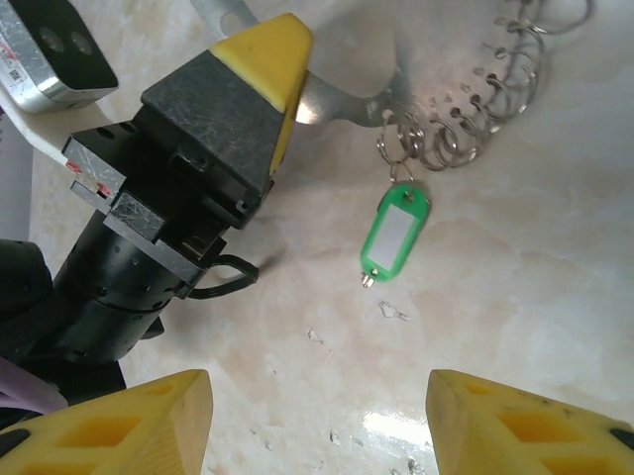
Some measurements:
farther of the point at [596, 51] and the point at [158, 446] - the point at [596, 51]
farther from viewpoint the point at [445, 145] vs the point at [597, 400] - the point at [445, 145]
the point at [45, 50] z distance from camera - 149 mm
the point at [183, 148] camera distance - 156 mm
the point at [578, 349] depth estimate - 138 mm
